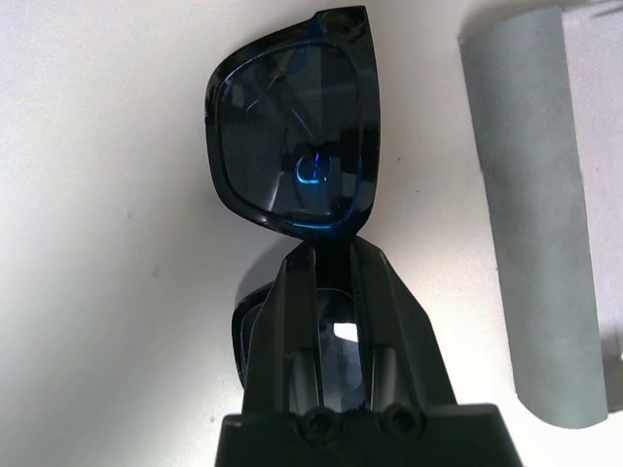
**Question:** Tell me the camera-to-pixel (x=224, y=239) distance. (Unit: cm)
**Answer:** 13.5 centimeters

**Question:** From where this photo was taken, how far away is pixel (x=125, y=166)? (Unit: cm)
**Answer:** 12.6 centimeters

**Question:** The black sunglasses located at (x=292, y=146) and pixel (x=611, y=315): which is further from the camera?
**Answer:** Pixel (x=611, y=315)

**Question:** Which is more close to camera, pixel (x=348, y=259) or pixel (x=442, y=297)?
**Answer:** Pixel (x=348, y=259)

